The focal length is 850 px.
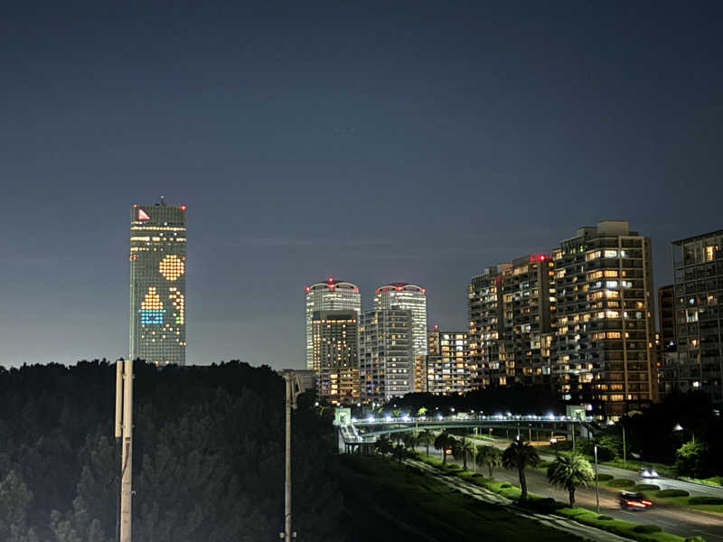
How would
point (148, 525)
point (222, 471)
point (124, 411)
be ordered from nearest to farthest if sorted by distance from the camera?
point (124, 411)
point (148, 525)
point (222, 471)

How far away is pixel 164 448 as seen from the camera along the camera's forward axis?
63281mm

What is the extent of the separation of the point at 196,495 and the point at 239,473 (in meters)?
13.4

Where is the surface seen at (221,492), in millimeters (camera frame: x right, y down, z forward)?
(-10301, 16369, 62562)

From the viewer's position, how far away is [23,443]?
7838 centimetres

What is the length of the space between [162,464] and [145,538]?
7.82 metres

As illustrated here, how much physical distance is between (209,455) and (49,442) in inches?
746

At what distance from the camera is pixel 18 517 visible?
189 feet

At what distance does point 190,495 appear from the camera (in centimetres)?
6159

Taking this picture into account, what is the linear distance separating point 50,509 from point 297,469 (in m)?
20.8

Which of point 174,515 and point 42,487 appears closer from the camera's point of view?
point 174,515

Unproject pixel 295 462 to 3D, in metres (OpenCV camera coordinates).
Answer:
(-6.07, 17.47, 77.50)

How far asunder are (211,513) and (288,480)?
18670mm

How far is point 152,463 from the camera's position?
233 ft

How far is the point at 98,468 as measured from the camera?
60.4 m

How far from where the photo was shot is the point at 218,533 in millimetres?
58406

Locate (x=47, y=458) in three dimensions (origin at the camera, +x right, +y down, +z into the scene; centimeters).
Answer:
(-2671, 1595, 7212)

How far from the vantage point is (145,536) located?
55.8m

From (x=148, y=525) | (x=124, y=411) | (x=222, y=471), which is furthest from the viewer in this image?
(x=222, y=471)

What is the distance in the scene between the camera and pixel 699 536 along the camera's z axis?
254ft

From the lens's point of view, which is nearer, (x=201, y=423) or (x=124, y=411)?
(x=124, y=411)

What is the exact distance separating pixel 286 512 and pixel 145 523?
18.4 meters
